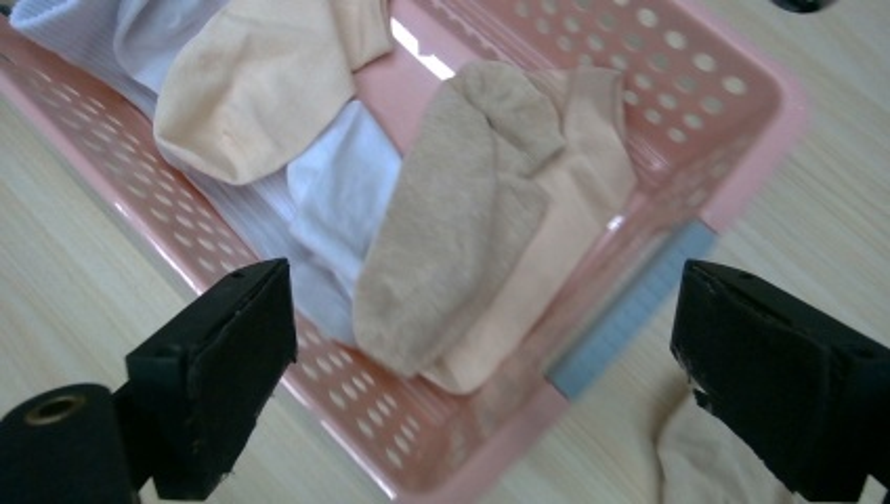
[request] Can you estimate how wide the beige sock at <469, 204> actually is?
[reply] Approximately 72 millimeters.
[request] What is the length of the beige sock at <469, 204> at its widest or tallest, whichever is longer?
[reply] About 166 millimeters, I think.
[request] Estimate the distance between the camera and the basket.
[reply] About 197 millimeters from the camera.
